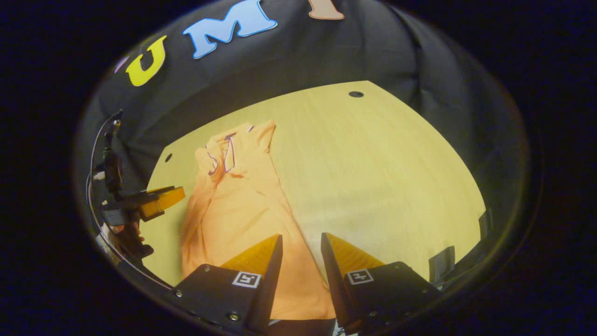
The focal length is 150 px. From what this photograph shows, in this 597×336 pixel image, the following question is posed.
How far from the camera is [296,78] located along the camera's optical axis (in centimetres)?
49.5

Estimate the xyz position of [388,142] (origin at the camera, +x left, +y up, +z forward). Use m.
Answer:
(-0.188, 0.070, 0.270)

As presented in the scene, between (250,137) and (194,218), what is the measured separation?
11.00 inches

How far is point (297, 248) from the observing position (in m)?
0.195

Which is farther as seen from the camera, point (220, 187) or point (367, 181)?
point (220, 187)

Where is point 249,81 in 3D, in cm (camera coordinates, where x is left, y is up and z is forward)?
(20.1, 41.0, 47.2)

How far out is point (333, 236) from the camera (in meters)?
0.133

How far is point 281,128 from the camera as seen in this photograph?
1.306 ft

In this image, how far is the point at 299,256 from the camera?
0.187 metres

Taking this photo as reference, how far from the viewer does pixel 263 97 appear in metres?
0.550

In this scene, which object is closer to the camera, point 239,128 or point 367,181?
point 367,181

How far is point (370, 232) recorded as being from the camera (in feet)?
0.601

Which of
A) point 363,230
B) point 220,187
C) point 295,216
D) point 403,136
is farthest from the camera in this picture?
point 220,187

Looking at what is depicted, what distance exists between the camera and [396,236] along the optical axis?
16.5cm

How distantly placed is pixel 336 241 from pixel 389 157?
21.3 cm

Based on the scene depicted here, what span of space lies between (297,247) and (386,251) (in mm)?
133

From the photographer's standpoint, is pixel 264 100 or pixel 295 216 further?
pixel 264 100

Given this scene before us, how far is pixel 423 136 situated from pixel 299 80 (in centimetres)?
50.9

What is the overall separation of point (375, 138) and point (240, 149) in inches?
12.98

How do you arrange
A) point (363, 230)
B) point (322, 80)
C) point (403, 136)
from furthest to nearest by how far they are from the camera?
point (322, 80) > point (403, 136) > point (363, 230)

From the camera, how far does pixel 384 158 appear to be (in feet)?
0.820

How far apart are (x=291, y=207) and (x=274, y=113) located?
14.72 inches

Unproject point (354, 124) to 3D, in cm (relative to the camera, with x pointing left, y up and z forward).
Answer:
(-13.4, 13.2, 33.1)
